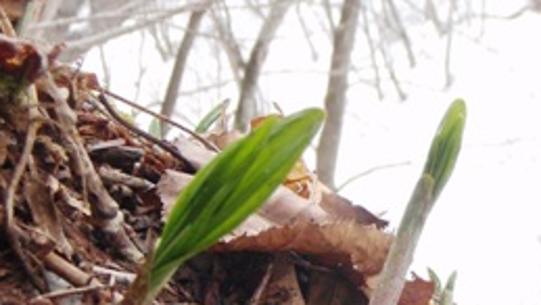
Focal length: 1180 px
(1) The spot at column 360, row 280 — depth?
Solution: approximately 38.6 cm
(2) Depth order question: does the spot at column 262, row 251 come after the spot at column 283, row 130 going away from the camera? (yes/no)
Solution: yes
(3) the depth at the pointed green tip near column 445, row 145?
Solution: approximately 33.9 cm
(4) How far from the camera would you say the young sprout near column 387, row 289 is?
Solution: approximately 34.6 cm
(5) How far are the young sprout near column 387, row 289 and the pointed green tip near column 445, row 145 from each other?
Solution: approximately 4.5 cm
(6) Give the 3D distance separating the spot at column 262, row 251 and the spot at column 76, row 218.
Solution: approximately 5.8 cm
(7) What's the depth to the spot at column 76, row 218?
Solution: approximately 34.3 cm
